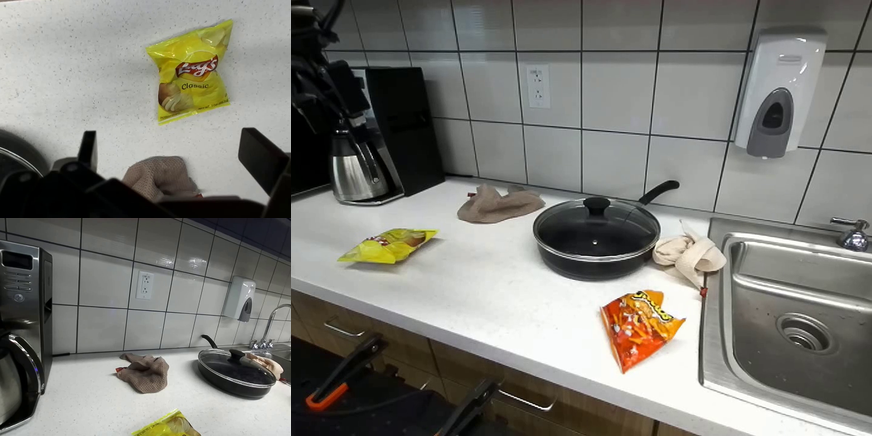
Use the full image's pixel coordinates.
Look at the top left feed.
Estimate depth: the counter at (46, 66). About 0.411 meters.
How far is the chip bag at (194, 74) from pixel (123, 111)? About 0.146 meters.
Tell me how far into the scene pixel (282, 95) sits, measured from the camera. About 0.521 meters.
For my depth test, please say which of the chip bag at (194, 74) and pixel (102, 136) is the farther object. Pixel (102, 136).
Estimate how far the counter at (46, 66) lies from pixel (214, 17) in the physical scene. About 0.270 meters.
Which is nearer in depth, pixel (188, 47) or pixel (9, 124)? Pixel (188, 47).
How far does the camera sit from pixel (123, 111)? About 0.482 meters.
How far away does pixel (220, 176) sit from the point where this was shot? About 0.616 meters.
